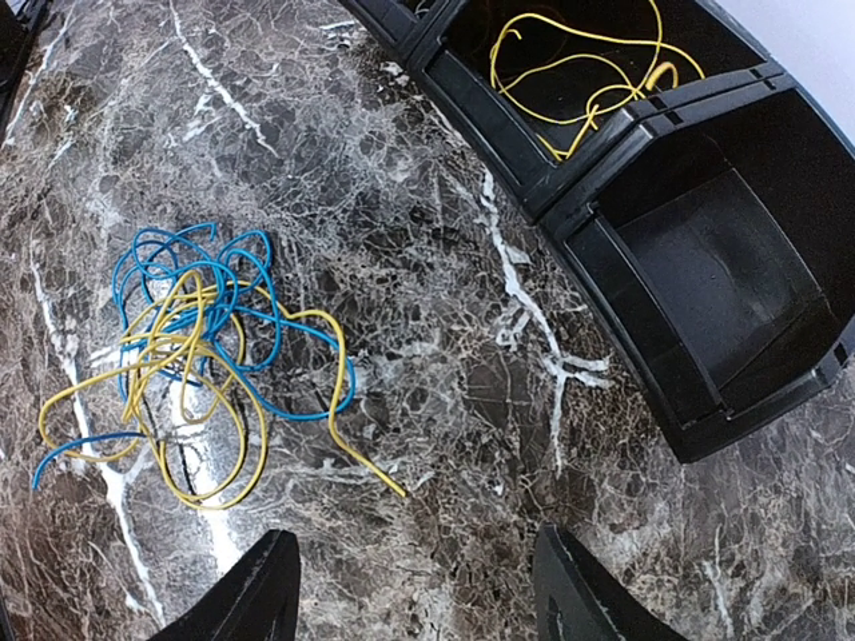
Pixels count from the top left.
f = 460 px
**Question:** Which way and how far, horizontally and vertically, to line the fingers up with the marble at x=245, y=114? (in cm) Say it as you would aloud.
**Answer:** Left eleven centimetres and up ten centimetres

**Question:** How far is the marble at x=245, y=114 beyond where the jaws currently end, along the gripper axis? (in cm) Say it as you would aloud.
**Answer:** Twenty-three centimetres

